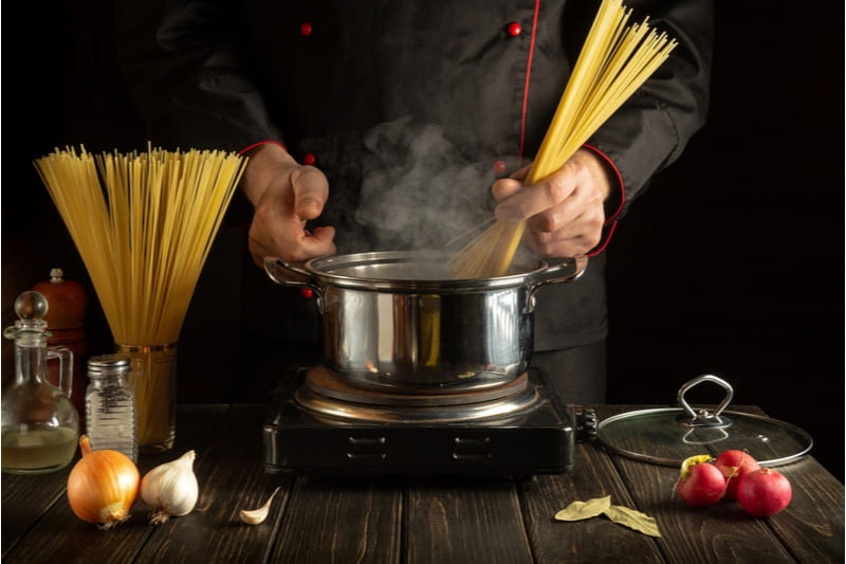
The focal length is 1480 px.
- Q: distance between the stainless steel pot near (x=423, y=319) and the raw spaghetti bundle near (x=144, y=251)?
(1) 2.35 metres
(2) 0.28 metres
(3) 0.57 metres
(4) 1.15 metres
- 2
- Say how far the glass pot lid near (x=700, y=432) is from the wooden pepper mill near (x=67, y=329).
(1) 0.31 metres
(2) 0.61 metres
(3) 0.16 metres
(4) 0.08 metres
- 2
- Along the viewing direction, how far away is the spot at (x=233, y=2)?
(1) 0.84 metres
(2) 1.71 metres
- 2
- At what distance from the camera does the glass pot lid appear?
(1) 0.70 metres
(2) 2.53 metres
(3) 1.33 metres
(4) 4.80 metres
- 3
